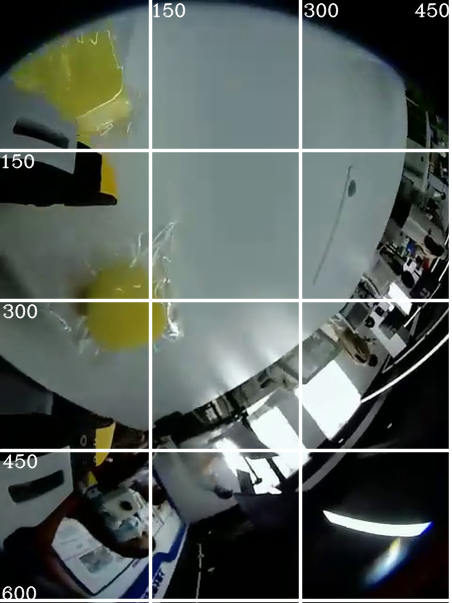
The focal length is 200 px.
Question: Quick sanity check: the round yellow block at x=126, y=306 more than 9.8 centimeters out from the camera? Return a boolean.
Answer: True

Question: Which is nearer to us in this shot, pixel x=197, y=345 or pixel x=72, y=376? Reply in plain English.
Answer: From the camera's viewpoint, the closer of pixel x=197, y=345 and pixel x=72, y=376 is pixel x=72, y=376.

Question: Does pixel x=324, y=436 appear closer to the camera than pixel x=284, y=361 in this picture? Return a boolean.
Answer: False

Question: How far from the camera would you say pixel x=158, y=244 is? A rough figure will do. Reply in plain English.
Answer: Seen from the camera, pixel x=158, y=244 lies at a depth of 17 centimeters.

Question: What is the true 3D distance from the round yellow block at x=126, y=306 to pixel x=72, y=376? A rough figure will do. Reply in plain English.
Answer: The real-world distance between the round yellow block at x=126, y=306 and pixel x=72, y=376 is approximately 17 centimeters.

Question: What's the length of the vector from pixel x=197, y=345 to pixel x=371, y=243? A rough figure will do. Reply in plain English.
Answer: Between pixel x=197, y=345 and pixel x=371, y=243, the distance is 69 centimeters.

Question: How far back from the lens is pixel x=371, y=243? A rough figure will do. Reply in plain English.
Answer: Pixel x=371, y=243 sits 50 centimeters from the camera.

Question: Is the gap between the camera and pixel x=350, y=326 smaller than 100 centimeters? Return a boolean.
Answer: False

